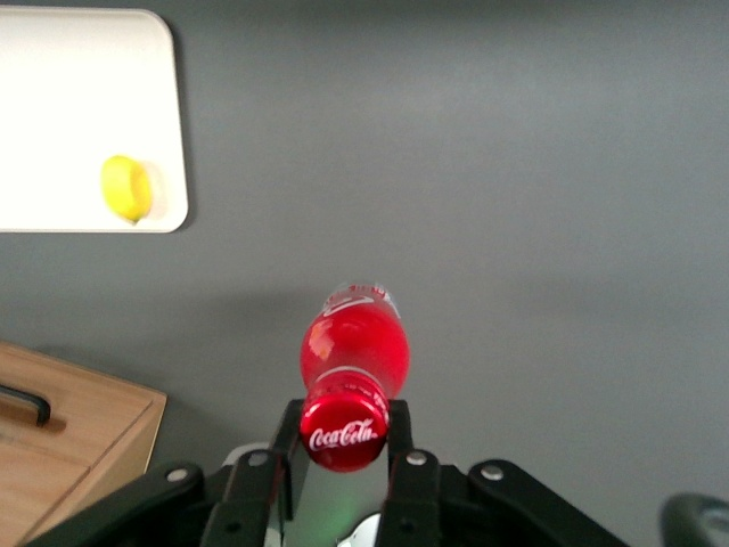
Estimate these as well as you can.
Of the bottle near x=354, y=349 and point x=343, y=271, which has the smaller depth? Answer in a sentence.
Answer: That would be the bottle near x=354, y=349.
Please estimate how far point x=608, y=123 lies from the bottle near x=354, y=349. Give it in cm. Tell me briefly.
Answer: approx 55.1 cm
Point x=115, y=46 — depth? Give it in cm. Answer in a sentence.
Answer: I'd estimate 52.6 cm.
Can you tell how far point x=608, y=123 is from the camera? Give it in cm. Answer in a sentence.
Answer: I'd estimate 56.9 cm.
